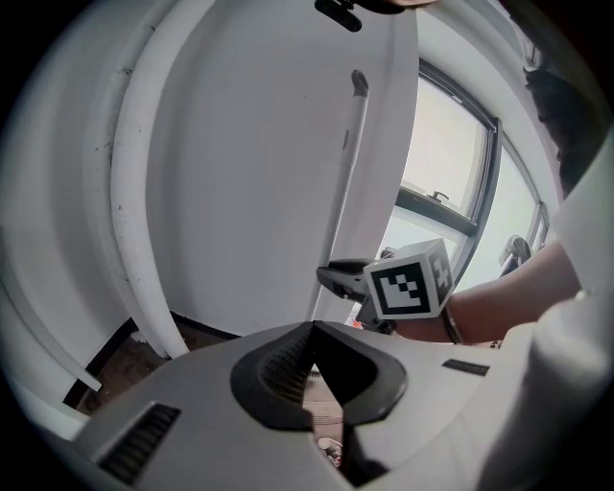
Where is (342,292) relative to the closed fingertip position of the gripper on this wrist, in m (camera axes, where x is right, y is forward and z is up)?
(0.041, 0.095, -0.013)

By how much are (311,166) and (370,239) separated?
0.27m

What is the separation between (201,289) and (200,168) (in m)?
0.48

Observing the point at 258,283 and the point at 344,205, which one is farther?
the point at 258,283

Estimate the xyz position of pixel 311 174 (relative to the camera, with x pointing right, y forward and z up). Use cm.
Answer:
(0.7, 36.6, 19.5)

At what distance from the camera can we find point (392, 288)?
127mm

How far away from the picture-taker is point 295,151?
345 mm

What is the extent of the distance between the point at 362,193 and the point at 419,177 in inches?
23.11

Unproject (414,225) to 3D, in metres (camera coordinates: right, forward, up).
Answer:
(0.627, 0.746, 0.123)

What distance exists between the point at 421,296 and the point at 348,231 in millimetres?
319

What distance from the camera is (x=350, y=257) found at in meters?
0.44

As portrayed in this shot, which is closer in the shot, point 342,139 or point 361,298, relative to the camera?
point 361,298

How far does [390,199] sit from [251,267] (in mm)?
484

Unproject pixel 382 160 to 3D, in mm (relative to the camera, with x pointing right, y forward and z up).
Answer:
(197, 333, 231)

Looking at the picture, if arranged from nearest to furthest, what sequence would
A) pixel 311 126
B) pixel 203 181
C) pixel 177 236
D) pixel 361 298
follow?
pixel 361 298 < pixel 311 126 < pixel 203 181 < pixel 177 236

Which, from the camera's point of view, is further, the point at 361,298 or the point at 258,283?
the point at 258,283

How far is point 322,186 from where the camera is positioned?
0.38 m

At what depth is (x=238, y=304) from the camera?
546 mm

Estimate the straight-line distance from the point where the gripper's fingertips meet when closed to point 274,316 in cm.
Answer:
52.3

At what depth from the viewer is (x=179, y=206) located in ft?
1.32

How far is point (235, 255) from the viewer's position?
464 millimetres

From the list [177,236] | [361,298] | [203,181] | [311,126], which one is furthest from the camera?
[177,236]

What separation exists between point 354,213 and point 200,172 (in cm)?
48.7

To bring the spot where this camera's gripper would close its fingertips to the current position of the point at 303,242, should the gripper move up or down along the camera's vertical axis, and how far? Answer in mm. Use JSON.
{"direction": "up", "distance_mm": 67}

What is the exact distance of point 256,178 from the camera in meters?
0.38

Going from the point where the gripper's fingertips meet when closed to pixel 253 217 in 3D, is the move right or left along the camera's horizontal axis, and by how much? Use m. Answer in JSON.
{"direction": "left", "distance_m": 0.173}

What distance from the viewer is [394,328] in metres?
0.15
